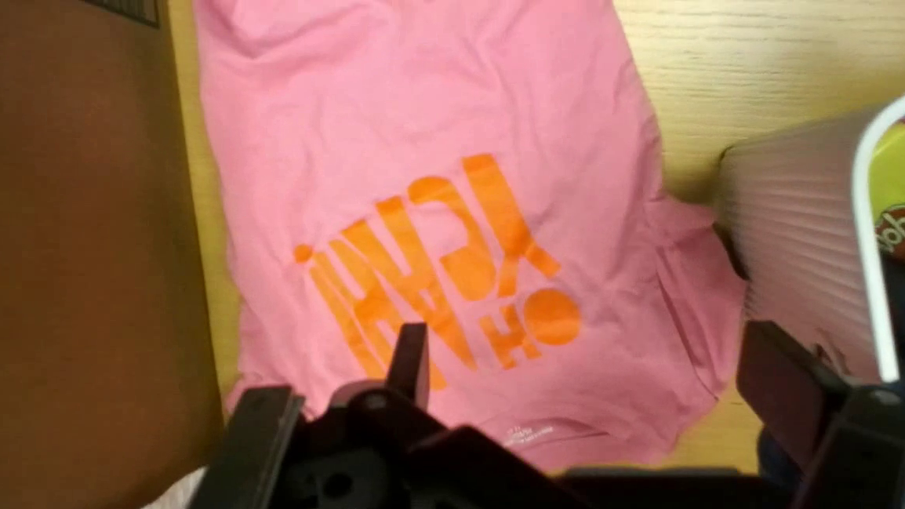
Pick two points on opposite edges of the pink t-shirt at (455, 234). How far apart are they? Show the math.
Actual size ≈ 29.6 cm
Opposite edges: (230, 234), (713, 234)
Size in pixels = 713 - 230 = 483 px
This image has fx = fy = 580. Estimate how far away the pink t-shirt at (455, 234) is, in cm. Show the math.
Depth = focal length · actual size / size in pixels = 580 · 29.6 / 483 = 35.5 cm
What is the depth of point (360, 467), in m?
0.11
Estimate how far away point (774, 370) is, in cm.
14.1
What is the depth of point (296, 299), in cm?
37.1
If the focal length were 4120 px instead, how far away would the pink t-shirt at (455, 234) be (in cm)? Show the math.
Depth = focal length · actual size / size in pixels = 4120 · 29.6 / 483 = 252.5 cm
